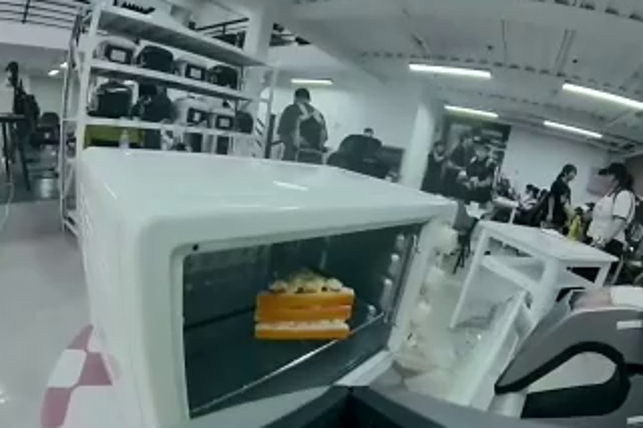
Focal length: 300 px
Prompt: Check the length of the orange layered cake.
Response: 0.109m

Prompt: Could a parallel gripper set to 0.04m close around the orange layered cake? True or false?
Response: false

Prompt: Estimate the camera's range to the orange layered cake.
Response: 0.328m

